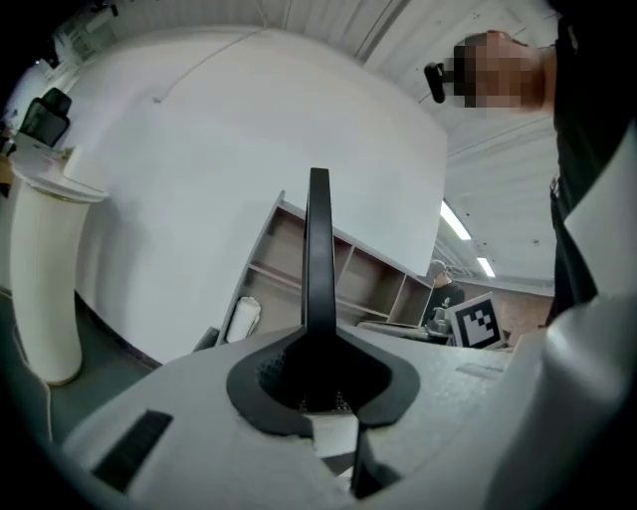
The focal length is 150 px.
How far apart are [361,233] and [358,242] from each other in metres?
0.050

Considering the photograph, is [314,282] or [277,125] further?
[277,125]

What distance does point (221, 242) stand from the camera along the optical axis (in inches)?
20.84

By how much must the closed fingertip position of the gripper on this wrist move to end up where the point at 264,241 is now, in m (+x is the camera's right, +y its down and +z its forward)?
(-0.224, -0.098, 0.464)

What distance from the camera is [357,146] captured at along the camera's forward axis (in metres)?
0.687

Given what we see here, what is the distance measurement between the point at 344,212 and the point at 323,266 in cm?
61.7

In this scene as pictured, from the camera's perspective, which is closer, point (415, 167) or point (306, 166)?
point (306, 166)

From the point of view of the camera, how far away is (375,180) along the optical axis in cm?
72.0

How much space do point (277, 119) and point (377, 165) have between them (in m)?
0.570

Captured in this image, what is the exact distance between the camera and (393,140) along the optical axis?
764 mm

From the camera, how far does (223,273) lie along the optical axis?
53.4 centimetres

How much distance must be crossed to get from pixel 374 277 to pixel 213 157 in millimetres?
932

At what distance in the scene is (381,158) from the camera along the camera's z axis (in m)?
0.733

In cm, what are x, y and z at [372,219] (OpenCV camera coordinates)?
(27.0, -16.6, 71.8)

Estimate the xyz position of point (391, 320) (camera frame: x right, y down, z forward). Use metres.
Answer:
(0.413, 0.384, 0.762)

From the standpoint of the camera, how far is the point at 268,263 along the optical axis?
1.907ft

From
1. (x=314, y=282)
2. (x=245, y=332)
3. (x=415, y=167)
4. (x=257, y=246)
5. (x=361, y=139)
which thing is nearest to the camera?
(x=314, y=282)

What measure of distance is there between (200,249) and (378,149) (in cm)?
101.9

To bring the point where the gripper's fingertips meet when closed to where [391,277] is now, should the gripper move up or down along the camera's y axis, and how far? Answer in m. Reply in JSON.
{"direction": "down", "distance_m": 0.069}

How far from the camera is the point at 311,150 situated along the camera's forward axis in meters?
0.617

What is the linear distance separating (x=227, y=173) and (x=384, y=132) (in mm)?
919

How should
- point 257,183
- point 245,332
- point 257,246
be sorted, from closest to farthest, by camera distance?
point 257,246, point 245,332, point 257,183

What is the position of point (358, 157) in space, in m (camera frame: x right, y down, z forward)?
(0.207, -0.492, 0.689)

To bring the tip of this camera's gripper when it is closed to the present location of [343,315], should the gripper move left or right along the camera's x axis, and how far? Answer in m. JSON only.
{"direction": "right", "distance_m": 0.111}

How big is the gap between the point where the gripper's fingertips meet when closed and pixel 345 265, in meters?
0.435

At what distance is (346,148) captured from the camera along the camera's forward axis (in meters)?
0.669

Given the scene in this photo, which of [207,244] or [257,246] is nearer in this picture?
[257,246]
